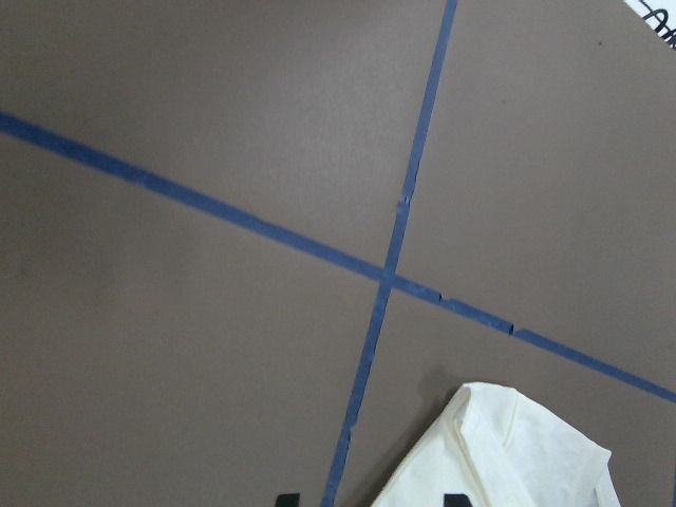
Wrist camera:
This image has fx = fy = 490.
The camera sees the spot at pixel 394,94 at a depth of 36 centimetres.
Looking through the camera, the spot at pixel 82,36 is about 26 centimetres away.
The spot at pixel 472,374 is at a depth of 36 centimetres.
